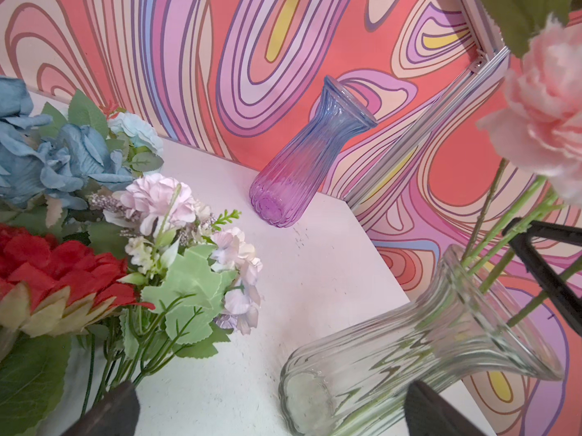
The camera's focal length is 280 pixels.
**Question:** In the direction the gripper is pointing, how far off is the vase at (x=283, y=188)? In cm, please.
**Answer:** 38.1 cm

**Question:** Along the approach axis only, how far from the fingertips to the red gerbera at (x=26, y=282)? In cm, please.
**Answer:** 3.3 cm

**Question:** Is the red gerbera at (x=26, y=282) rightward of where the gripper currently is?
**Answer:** No

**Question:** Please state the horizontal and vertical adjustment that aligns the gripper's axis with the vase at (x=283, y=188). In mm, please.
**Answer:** 25 mm to the right, 43 mm down

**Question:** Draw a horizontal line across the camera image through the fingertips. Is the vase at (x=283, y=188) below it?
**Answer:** No

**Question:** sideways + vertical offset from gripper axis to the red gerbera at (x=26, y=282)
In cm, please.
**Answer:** 9.8 cm to the left, 2.4 cm up

